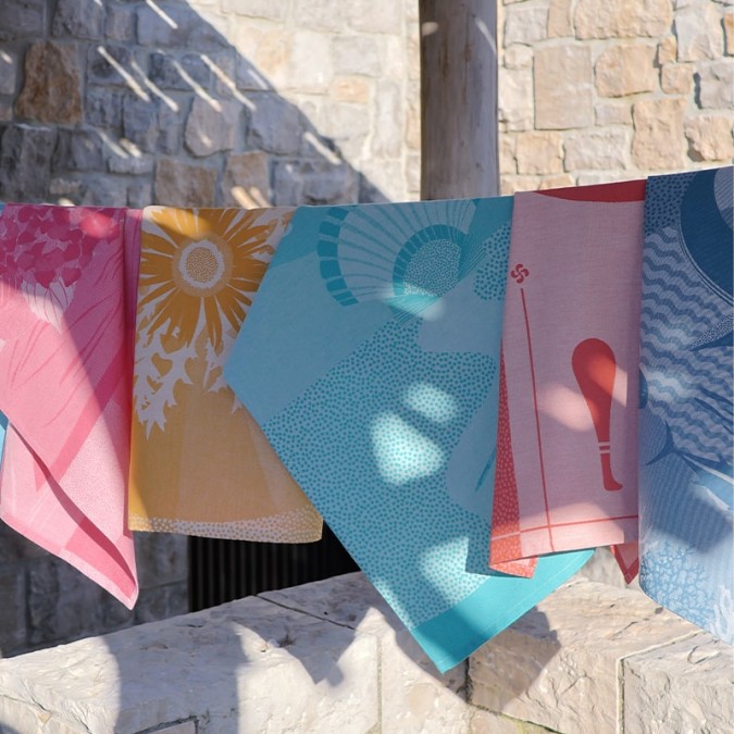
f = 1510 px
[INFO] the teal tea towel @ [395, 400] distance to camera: 169.5cm.
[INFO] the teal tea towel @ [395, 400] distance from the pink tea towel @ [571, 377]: 20.9cm.
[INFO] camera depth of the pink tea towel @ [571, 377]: 160.1cm.
